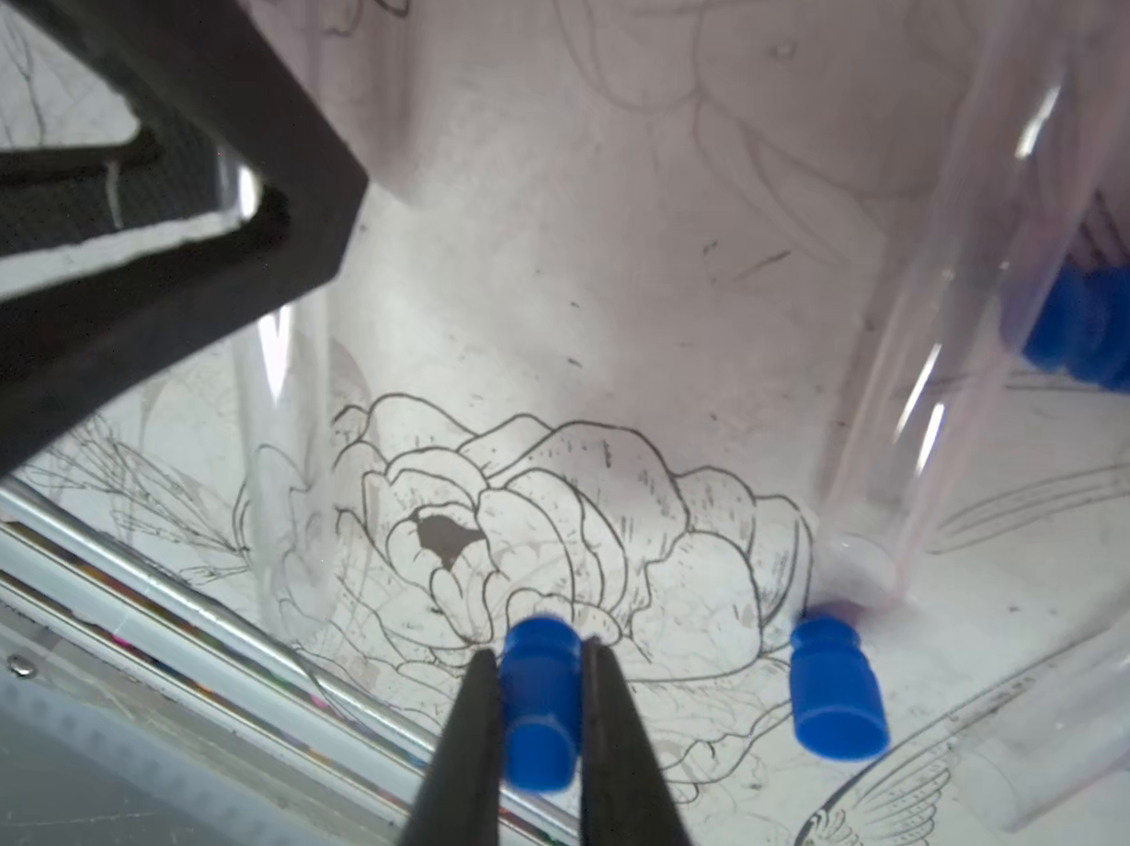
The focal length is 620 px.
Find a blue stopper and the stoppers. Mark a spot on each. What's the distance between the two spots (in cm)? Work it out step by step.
Blue stopper: at (538, 710), depth ≈ 8.6 cm
Stoppers: at (838, 690), depth ≈ 10.7 cm
Offset in the image plane ≈ 5.3 cm
Depth offset = 10.7 - 8.6 = 2.1 cm
Straight-line distance = √(offset in the image plane² + depth offset²) = √(5.3² + 2.1²) = 5.7 cm
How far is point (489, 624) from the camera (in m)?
0.147
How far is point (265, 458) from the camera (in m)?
0.134
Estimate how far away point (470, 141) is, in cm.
9.0
